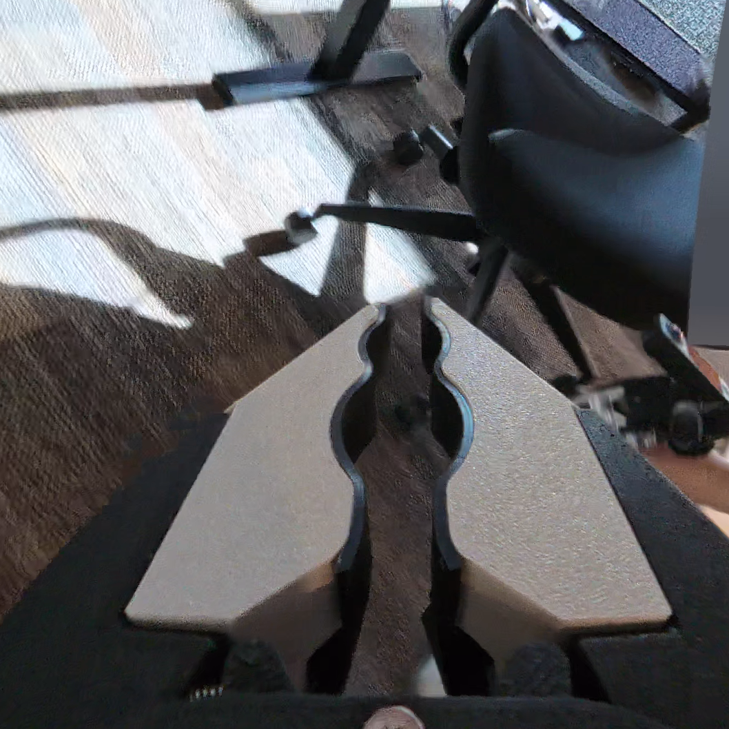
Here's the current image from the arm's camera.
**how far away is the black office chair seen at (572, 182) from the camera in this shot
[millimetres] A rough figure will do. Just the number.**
632

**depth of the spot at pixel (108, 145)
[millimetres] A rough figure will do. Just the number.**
939

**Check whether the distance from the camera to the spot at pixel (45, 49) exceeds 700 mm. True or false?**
true

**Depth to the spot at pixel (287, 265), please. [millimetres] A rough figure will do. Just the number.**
994

